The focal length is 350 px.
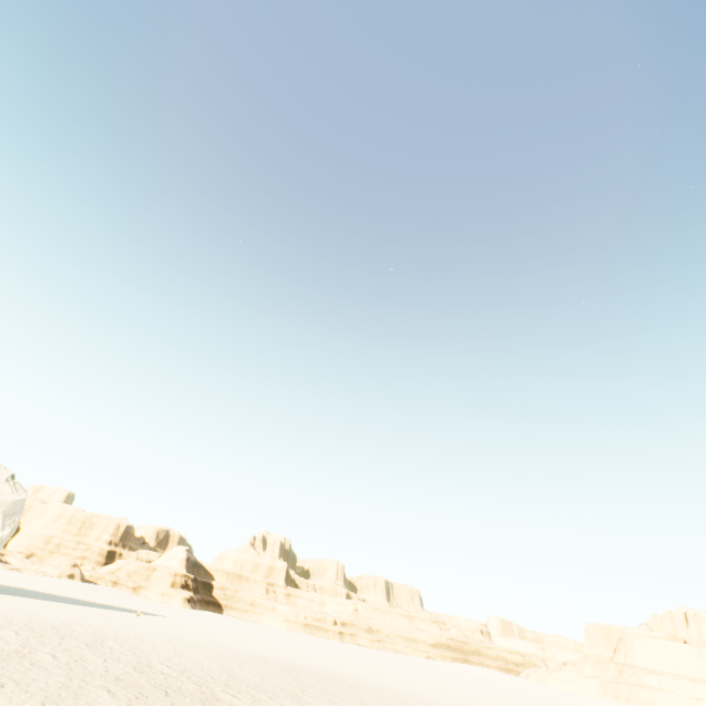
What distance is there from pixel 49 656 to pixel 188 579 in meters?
70.1

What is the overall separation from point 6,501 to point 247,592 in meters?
70.6

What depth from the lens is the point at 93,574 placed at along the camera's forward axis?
187 feet

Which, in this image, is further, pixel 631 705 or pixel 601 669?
pixel 601 669

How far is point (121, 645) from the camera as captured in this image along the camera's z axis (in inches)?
557

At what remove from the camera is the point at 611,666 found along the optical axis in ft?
189

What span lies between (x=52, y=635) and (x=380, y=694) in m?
14.1

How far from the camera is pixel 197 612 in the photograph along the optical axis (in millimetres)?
59435

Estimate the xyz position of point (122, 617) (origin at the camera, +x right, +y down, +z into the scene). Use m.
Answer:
(-16.05, 18.52, 24.62)

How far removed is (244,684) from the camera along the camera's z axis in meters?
12.1

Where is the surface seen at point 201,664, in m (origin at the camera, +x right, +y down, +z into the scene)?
(-6.00, 12.35, 13.98)

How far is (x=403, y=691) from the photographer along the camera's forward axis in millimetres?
19658

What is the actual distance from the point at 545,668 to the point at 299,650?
203ft

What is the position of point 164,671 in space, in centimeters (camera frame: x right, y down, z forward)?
(-608, 1030, 1142)

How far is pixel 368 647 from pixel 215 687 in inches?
3299

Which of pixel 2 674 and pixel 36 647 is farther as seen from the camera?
pixel 36 647

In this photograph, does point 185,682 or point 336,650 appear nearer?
point 185,682

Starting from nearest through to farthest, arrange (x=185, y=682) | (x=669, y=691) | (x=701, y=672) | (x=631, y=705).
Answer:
1. (x=185, y=682)
2. (x=631, y=705)
3. (x=669, y=691)
4. (x=701, y=672)

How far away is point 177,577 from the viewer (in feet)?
212

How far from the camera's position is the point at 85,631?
15675mm

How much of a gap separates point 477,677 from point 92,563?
7746 cm

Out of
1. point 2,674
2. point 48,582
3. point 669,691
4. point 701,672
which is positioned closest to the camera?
point 2,674

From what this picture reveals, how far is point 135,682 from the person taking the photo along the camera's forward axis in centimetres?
939
